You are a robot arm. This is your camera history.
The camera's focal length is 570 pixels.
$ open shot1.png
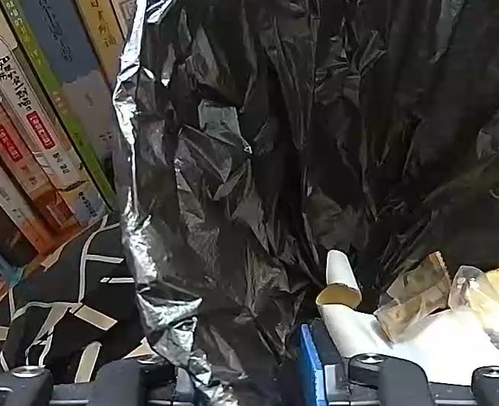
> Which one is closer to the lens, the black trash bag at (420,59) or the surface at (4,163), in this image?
black trash bag at (420,59)
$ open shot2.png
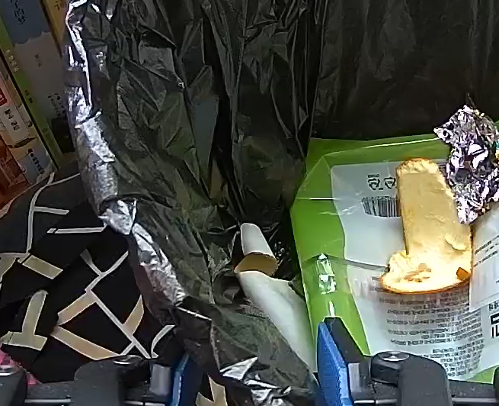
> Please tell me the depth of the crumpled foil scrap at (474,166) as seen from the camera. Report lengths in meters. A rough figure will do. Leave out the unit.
0.26
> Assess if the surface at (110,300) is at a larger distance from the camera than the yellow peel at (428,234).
Yes
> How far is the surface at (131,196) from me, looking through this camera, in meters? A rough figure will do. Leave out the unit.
0.11
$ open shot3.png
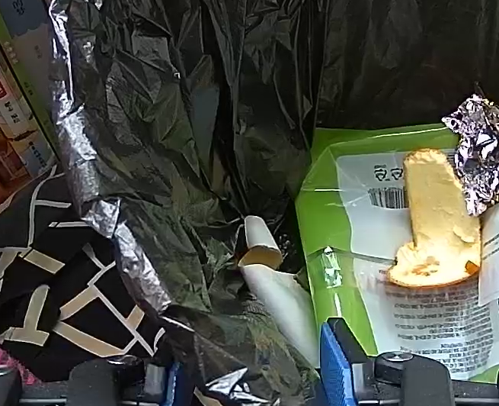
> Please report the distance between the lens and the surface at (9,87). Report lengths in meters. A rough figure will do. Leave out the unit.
0.32
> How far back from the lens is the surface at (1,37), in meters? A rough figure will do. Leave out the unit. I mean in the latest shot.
0.29
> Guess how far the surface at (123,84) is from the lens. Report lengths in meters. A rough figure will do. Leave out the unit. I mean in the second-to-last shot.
0.15
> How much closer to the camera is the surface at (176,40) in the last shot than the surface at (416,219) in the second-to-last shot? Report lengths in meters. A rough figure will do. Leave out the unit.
0.08
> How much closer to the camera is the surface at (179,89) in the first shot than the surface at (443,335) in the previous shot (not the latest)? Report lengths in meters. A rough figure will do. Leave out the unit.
0.12
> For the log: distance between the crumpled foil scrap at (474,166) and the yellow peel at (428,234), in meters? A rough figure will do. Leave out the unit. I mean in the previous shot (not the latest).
0.04
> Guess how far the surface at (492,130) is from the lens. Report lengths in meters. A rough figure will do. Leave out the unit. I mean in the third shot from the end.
0.29
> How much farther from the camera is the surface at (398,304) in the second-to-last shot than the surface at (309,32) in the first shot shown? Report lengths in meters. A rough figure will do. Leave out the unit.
0.07
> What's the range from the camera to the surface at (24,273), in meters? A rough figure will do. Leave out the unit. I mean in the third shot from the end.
0.37
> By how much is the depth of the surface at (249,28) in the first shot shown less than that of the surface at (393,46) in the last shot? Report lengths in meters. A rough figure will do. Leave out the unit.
0.12
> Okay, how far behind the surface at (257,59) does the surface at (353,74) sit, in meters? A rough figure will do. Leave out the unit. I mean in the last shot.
0.05
